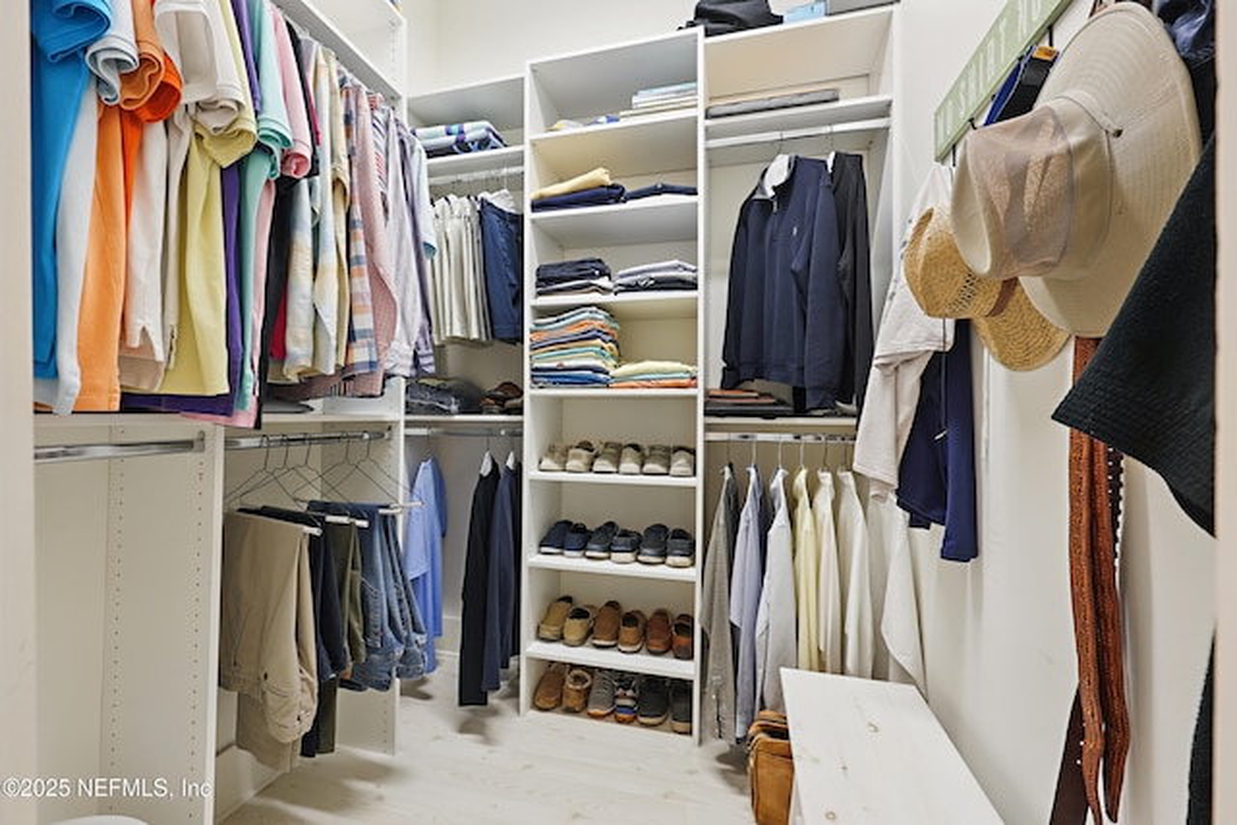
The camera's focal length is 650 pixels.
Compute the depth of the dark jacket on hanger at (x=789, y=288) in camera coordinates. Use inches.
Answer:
74.8 inches, roughly.
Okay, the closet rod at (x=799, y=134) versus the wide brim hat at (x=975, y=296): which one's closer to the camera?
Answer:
It's the wide brim hat.
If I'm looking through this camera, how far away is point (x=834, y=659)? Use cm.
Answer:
The depth is 177.6 centimetres.
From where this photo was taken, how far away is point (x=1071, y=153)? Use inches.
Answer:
That's 32.1 inches.
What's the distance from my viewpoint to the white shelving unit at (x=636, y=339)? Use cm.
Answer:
Around 231.6 centimetres.
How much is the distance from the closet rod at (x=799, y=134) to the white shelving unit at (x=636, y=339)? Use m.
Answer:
It comes to 0.829 metres.
